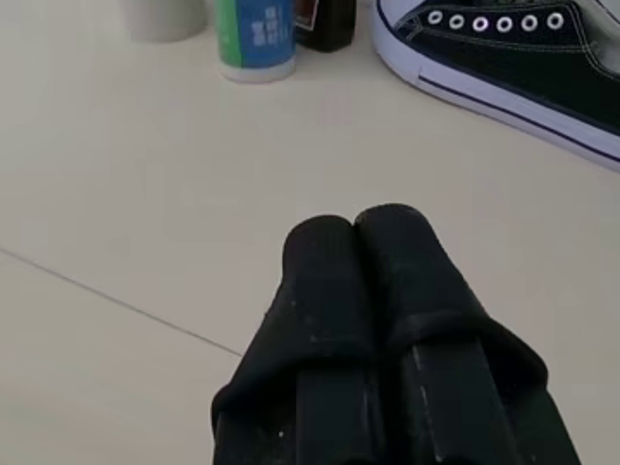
Between pixel (221, 100) and pixel (498, 338), the more distant from the lens is pixel (221, 100).
The camera sees pixel (591, 31) at a depth of 44 cm.
From where the picture was taken, pixel (4, 441) is about 30 cm away.
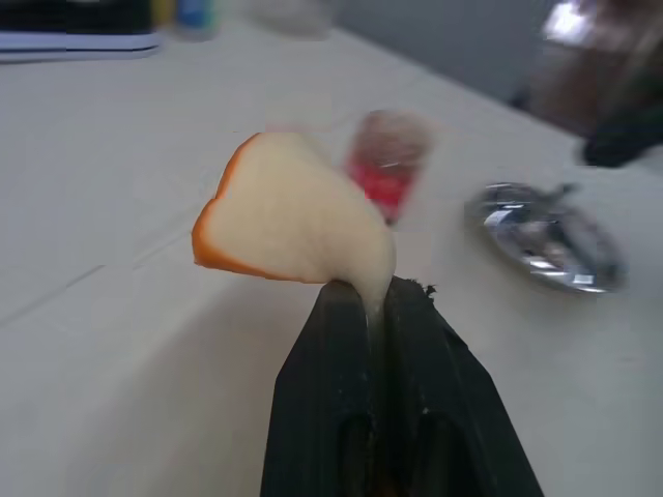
Between pixel (94, 287) and pixel (280, 431), the more distant from the lens is pixel (94, 287).
The camera sees pixel (318, 315) at a depth of 8 cm.
From where the picture was taken, pixel (154, 338) is about 22 cm away.
